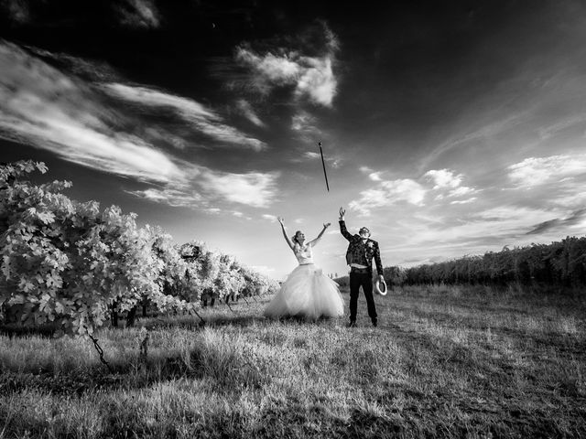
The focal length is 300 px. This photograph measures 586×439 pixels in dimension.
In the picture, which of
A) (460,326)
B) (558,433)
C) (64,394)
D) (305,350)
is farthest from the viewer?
(460,326)

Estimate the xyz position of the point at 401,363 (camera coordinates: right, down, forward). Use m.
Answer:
(1.86, 2.48, 5.20)

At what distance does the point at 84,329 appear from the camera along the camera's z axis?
289 inches

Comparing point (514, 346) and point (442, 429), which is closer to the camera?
point (442, 429)

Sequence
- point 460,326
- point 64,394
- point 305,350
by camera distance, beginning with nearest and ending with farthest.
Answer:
point 64,394 < point 305,350 < point 460,326

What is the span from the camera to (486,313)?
12.1 m

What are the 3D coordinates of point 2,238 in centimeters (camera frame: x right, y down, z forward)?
(-606, 39, 631)

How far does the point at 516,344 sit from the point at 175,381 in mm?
7086

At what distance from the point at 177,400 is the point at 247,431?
118cm

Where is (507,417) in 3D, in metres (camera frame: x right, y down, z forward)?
(2.33, 2.15, 3.28)

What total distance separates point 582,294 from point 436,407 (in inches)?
660

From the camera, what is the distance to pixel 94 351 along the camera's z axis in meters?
7.24

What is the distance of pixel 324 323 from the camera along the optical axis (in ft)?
31.1

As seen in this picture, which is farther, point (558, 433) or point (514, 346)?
point (514, 346)

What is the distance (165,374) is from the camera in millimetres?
5152

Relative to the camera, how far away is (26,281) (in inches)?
254

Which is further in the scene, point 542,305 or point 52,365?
point 542,305

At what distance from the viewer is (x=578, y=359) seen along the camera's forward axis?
5.45m

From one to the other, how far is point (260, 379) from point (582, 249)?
19.6 m

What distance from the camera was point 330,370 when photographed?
16.1ft

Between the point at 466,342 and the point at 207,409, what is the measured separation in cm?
593

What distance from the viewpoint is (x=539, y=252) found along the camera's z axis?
20.2 meters

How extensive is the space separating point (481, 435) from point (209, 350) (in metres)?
4.25
